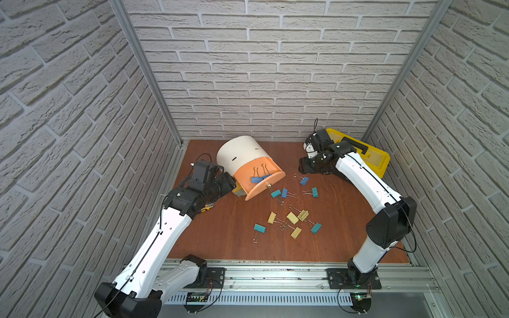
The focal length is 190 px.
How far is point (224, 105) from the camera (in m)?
1.06
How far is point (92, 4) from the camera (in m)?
0.62
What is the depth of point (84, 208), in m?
0.59
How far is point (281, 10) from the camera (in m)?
0.73
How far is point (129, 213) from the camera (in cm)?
80.8
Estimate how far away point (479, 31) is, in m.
0.59
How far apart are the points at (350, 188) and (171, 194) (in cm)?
88.9
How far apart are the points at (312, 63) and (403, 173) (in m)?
0.68
